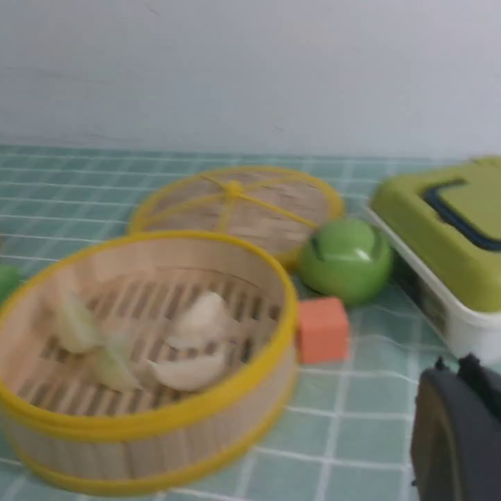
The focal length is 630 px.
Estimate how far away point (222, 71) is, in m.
0.774
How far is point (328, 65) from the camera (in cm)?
72.4
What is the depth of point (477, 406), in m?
0.095
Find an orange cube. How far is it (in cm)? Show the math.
Pixel: (322, 338)
Edge pixels: (323, 298), (323, 362)
Size in pixels = 362 - 298 = 64 px
True size ~ 4.9 cm
Depth = focal length * true size / size in pixels = 630 * 4.9 / 64 = 48.2 cm
